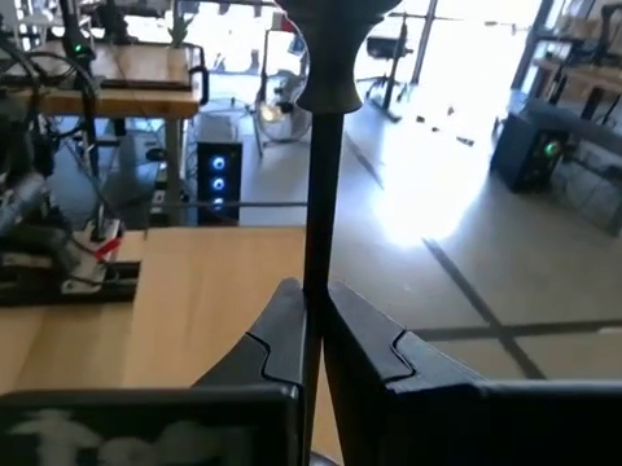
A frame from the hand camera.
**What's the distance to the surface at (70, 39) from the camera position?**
1.34 meters.

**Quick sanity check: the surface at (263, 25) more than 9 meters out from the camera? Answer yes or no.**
No.

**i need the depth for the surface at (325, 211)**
0.09 meters.

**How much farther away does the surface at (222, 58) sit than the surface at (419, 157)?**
0.64 meters.

